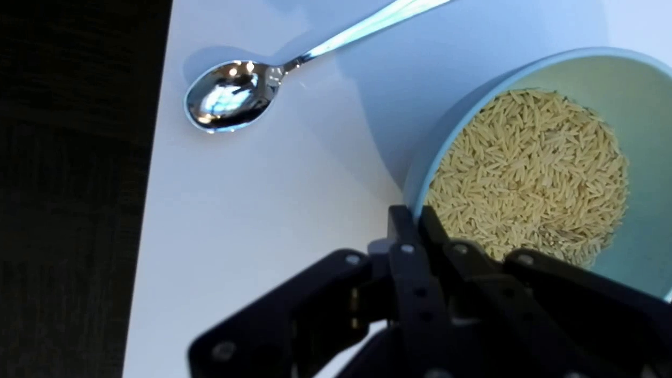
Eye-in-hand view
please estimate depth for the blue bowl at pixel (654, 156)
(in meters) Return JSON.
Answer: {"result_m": 0.20}
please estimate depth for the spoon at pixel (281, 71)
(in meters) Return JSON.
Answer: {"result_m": 0.22}
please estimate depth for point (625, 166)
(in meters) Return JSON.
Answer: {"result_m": 0.21}
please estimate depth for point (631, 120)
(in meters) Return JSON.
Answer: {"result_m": 0.20}
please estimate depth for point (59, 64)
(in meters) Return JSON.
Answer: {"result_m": 0.81}
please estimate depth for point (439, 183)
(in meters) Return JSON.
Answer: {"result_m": 0.21}
